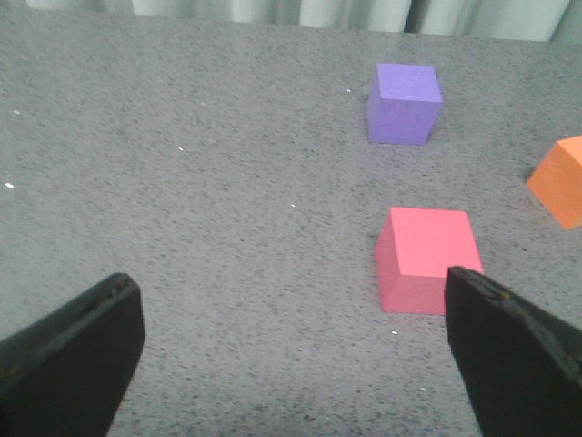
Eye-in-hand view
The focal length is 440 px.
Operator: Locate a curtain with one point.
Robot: Not visible
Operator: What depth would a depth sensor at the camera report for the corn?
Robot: No corn in this image
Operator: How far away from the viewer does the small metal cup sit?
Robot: No small metal cup visible
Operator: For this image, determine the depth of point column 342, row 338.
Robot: About 13.5 in
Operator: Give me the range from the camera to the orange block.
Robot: About 16.2 in
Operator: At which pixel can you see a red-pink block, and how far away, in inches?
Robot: column 426, row 259, 12.6 in
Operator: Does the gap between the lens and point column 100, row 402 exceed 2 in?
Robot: Yep
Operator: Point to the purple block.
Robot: column 404, row 103
